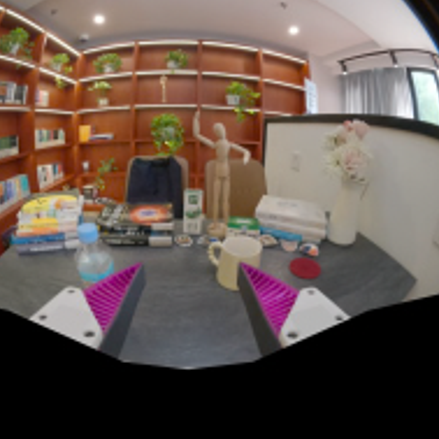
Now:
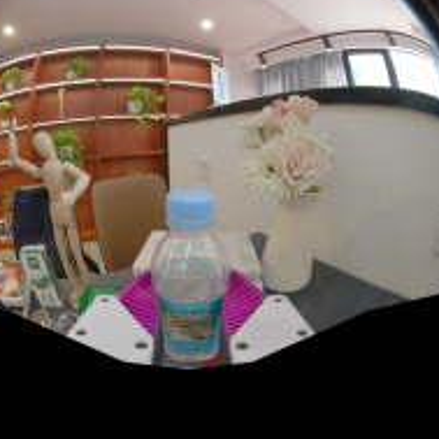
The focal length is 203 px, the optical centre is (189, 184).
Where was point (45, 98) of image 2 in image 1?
[146, 83]
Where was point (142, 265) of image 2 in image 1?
[261, 209]
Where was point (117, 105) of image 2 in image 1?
[216, 97]
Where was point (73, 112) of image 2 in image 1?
[175, 98]
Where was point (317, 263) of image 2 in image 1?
[359, 235]
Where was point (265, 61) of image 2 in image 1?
[346, 68]
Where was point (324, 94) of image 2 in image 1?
[373, 119]
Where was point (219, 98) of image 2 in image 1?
[310, 107]
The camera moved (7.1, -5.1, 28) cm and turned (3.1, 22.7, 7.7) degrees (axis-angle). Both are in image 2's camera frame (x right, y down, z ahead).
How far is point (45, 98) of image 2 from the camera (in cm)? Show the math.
Same point in image 1: (146, 83)
Lens distortion: too large to triangulate
Depth by eye ~ 172.3 cm
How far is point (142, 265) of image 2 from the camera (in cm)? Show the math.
Same point in image 1: (261, 209)
Lens distortion: too large to triangulate
Depth by eye ~ 34.0 cm
